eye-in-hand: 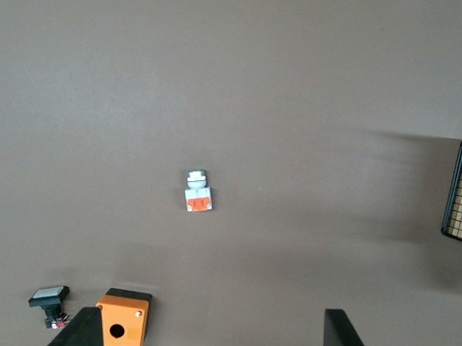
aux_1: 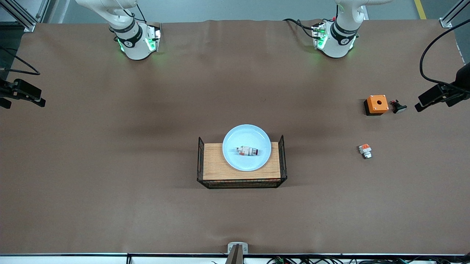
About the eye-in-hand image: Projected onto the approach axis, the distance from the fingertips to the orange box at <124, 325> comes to 37.4 centimeters.
